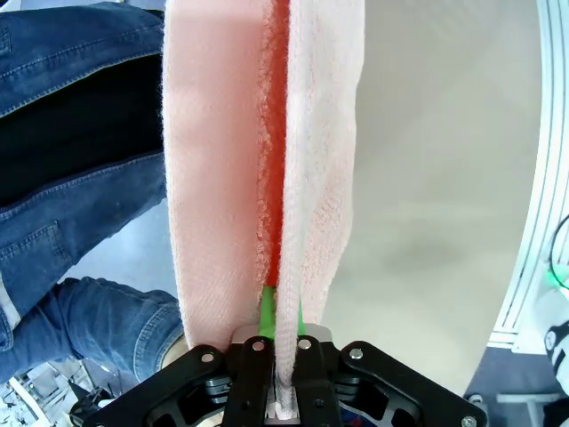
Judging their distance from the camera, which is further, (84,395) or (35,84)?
(84,395)

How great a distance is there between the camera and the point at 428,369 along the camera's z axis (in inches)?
21.41

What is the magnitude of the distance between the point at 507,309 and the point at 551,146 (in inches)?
14.51

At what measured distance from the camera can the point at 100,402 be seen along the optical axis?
2465mm

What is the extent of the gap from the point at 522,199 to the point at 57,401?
5.217m

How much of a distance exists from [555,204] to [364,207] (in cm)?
42.7

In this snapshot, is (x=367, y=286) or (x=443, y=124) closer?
(x=443, y=124)

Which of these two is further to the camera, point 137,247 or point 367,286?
point 137,247

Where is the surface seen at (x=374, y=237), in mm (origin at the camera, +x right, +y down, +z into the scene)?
(146, 30, 507)

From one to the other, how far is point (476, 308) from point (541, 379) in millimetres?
1826

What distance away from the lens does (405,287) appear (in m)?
0.513

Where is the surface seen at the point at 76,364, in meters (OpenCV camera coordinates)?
(-2.551, 1.793, 3.099)

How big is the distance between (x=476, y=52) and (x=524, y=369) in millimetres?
1974

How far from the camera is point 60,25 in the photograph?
287mm

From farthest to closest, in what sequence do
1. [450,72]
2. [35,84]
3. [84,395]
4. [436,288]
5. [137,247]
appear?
[84,395] > [137,247] > [436,288] > [450,72] > [35,84]

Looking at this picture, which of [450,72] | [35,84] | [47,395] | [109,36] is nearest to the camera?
[35,84]

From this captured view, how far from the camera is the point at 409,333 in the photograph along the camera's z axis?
0.536m

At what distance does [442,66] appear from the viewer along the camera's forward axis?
391 millimetres

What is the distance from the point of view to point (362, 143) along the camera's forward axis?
0.469 m

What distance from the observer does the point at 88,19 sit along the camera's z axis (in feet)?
1.052

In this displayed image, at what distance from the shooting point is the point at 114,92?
39.0 centimetres

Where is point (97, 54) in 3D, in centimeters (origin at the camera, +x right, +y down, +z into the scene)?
(-25.4, -22.3, 34.7)

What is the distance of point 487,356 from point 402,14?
73.07 inches
